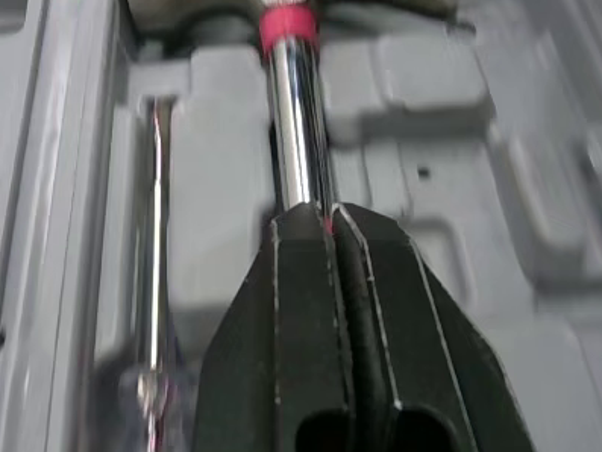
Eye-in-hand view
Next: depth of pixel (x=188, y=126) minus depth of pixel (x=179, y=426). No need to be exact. 3 centimetres
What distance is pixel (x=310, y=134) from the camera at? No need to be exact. 12 centimetres
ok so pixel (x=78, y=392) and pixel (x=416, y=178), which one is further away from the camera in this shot Pixel (x=416, y=178)
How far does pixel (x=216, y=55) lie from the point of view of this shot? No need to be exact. 14 centimetres
